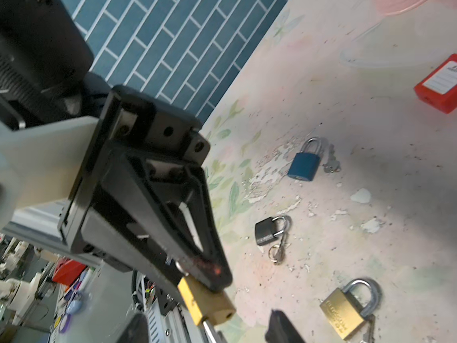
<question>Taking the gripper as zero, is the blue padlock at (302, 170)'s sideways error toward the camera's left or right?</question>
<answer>right</answer>
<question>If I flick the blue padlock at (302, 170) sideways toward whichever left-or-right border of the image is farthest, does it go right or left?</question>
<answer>left</answer>
